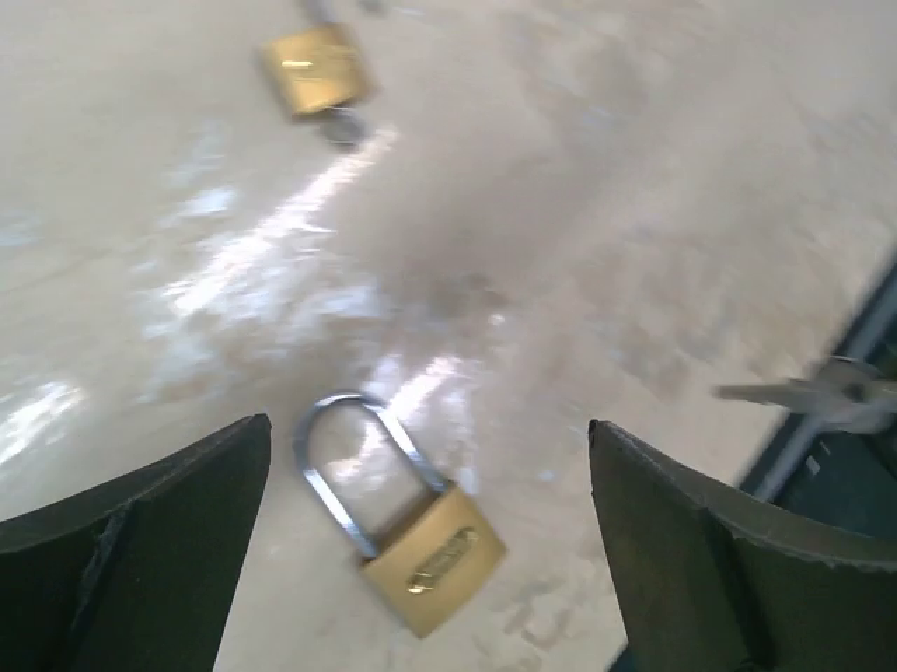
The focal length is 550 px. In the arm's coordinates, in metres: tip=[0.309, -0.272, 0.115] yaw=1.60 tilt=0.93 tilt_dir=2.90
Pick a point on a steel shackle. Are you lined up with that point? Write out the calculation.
Steel shackle: at (372, 405)
Where the gripper would land if it went straight down: (356, 403)
Gap right in the picture ≈ 0.007 m
Gap up in the picture ≈ 0.000 m
Picture right, in the arm's axes = (cos(yaw), sin(yaw)) = (cos(1.60), sin(1.60)) = (-0.029, 1.000)
Picture up, in the arm's axes = (-sin(yaw), cos(yaw)) = (-1.000, -0.029)
Move = gap right × picture right + gap up × picture up = 0.007 × (-0.029, 1.000) + 0.000 × (-1.000, -0.029) = (0.000, 0.007) m
Goal = tip + move = (0.309, -0.272) + (0.000, 0.007) = (0.309, -0.265) m
Distance to move = √(0.000² + 0.007²) = 0.007 m
Lined up (within 0.02 m)? 0.007 < 0.02, so yes
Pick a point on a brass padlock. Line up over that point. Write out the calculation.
Brass padlock: at (316, 66)
Where the gripper would land if it went straight down: (356, 403)
Gap right in the picture ≈ -0.022 m
Gap up in the picture ≈ 0.143 m
Picture right, in the arm's axes = (cos(yaw), sin(yaw)) = (cos(1.60), sin(1.60)) = (-0.029, 1.000)
Picture up, in the arm's axes = (-sin(yaw), cos(yaw)) = (-1.000, -0.029)
Move = gap right × picture right + gap up × picture up = -0.022 × (-0.029, 1.000) + 0.143 × (-1.000, -0.029) = (-0.142, -0.026) m
Goal = tip + move = (0.309, -0.272) + (-0.142, -0.026) = (0.167, -0.298) m
Distance to move = √((-0.142)² + (-0.026)²) = 0.144 m
Lined up to begin with (within 0.02 m)? 0.144 ≥ 0.02, so no
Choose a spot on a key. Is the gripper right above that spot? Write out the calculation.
Key: at (848, 395)
Where the gripper would land if it went straight down: (356, 403)
Gap right in the picture ≈ 0.082 m
Gap up in the picture ≈ 0.012 m
Picture right, in the arm's axes = (cos(yaw), sin(yaw)) = (cos(1.60), sin(1.60)) = (-0.029, 1.000)
Picture up, in the arm's axes = (-sin(yaw), cos(yaw)) = (-1.000, -0.029)
Move = gap right × picture right + gap up × picture up = 0.082 × (-0.029, 1.000) + 0.012 × (-1.000, -0.029) = (-0.014, 0.082) m
Goal = tip + move = (0.309, -0.272) + (-0.014, 0.082) = (0.295, -0.190) m
Distance to move = √((-0.014)² + 0.082²) = 0.083 m
Lined up (within 0.02 m)? 0.083 ≥ 0.02, so no
